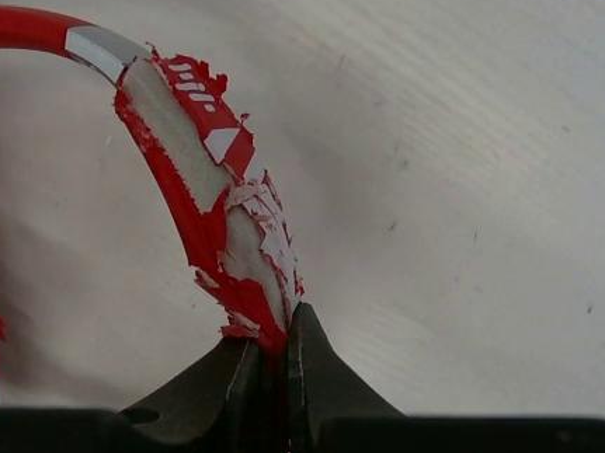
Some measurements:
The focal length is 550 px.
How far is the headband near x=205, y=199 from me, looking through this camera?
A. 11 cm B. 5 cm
A
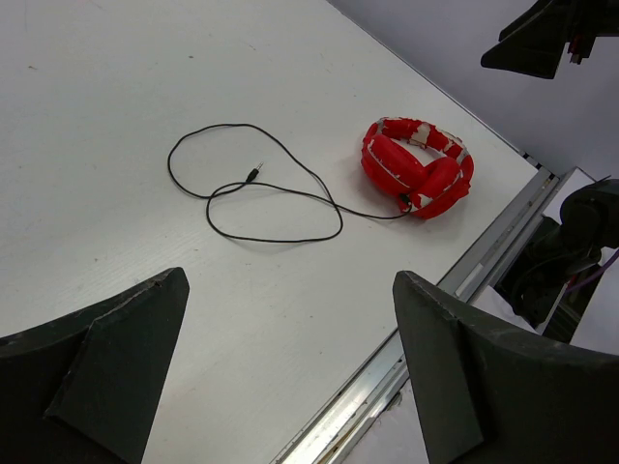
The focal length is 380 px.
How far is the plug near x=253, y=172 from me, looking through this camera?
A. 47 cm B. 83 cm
A
